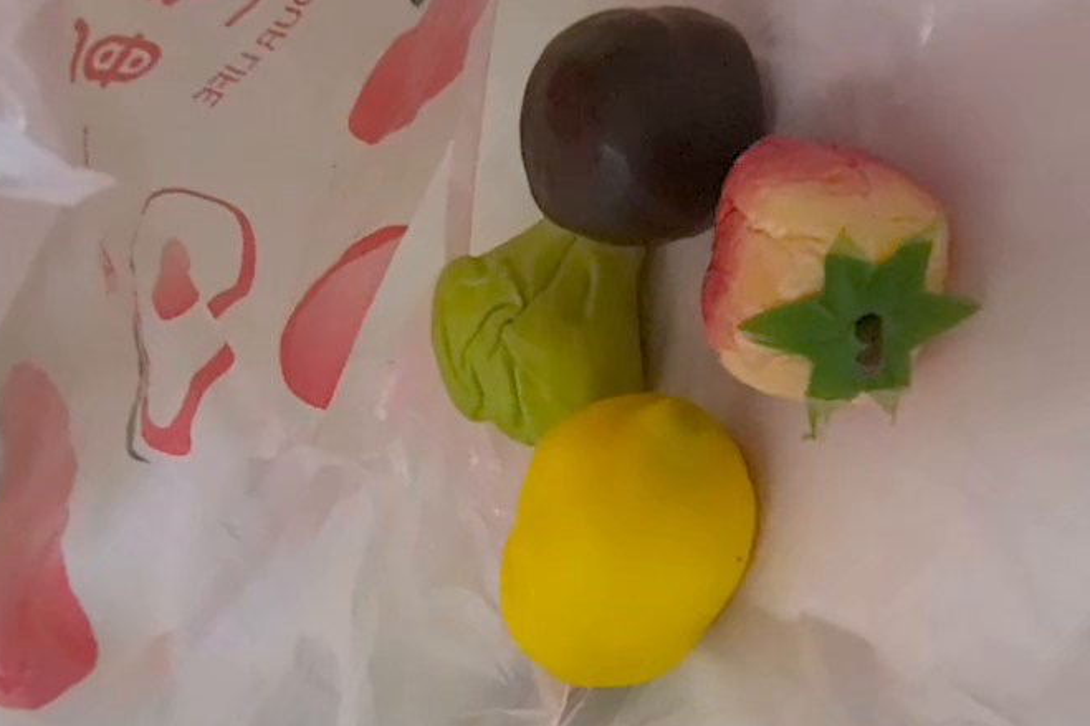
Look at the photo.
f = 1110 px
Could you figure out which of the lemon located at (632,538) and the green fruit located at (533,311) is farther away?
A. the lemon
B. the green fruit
B

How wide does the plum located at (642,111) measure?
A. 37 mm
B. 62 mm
B

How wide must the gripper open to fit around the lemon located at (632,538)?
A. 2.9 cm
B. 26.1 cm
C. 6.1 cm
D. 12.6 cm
C

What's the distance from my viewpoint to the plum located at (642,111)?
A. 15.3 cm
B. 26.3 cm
B

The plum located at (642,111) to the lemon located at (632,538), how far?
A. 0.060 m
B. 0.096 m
B

